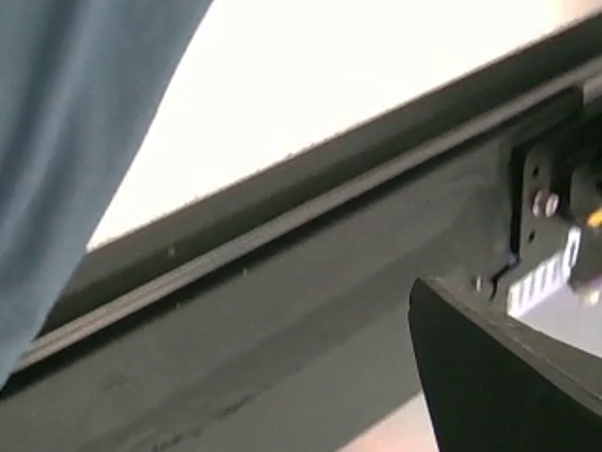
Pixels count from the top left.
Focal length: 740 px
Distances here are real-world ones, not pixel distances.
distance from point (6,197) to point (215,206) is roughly 3.3 inches
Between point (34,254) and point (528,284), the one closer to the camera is point (34,254).
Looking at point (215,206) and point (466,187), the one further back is point (466,187).
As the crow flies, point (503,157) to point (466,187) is 1.1 inches.
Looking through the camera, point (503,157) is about 15.1 inches away.
